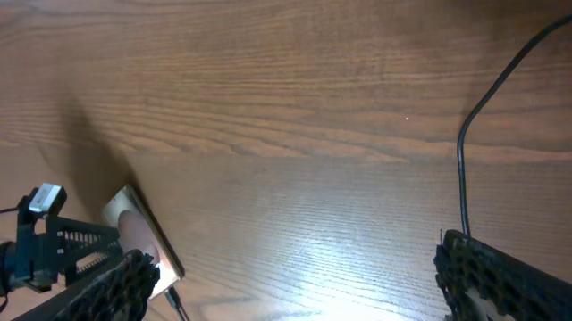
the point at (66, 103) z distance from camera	48.8 centimetres
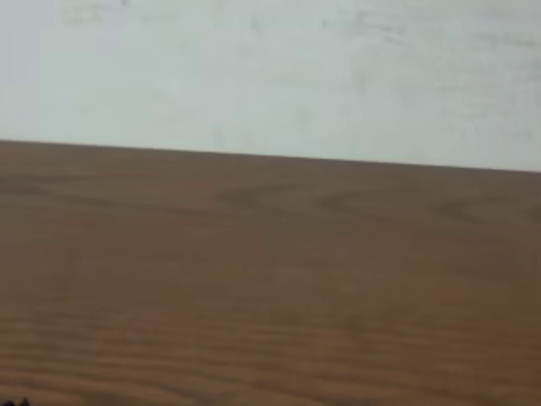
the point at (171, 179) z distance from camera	56.4 centimetres
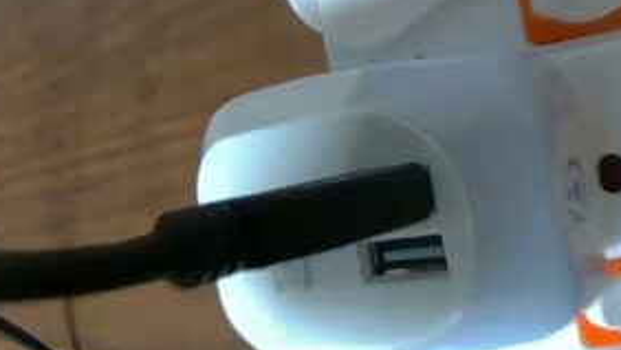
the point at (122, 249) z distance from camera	7.3 centimetres
